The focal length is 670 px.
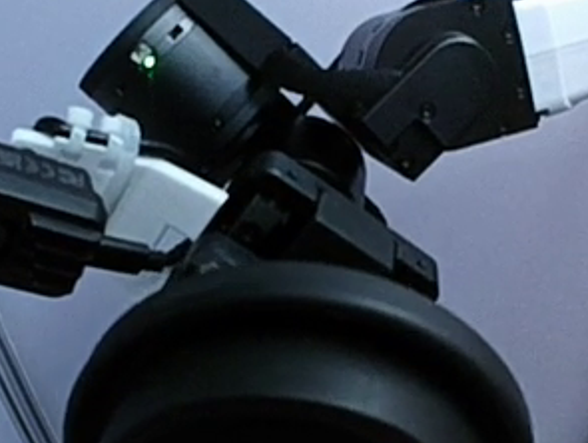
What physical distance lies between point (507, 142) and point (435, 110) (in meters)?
0.366

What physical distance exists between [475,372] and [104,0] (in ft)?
2.012

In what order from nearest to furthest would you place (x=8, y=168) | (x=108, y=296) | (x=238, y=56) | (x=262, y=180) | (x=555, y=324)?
(x=8, y=168) < (x=262, y=180) < (x=238, y=56) < (x=555, y=324) < (x=108, y=296)

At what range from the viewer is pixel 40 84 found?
662 millimetres

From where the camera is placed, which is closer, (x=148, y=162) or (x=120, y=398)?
(x=120, y=398)

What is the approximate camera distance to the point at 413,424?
0.091 meters

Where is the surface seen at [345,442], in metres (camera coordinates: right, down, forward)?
(0.008, 0.032, 0.095)

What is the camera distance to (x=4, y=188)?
0.518 feet

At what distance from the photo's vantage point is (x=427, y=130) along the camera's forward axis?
0.245 metres

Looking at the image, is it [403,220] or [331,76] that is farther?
[403,220]

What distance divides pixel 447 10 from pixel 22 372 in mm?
730

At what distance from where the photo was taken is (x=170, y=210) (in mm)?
196

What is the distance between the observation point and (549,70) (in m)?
0.251

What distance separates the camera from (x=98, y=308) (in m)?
0.733

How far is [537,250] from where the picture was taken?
23.75 inches

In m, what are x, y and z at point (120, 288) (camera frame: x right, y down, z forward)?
(-0.190, 0.072, 0.716)

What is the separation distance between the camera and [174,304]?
3.97 inches

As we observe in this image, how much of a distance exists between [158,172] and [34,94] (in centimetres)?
54.4

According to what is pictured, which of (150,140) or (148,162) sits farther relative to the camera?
(150,140)

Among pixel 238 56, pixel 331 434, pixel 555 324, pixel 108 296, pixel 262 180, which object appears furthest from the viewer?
pixel 108 296

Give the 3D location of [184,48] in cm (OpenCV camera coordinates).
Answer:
(-3.9, -6.3, 23.7)

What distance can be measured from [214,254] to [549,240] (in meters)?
0.498

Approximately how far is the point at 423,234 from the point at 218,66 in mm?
416
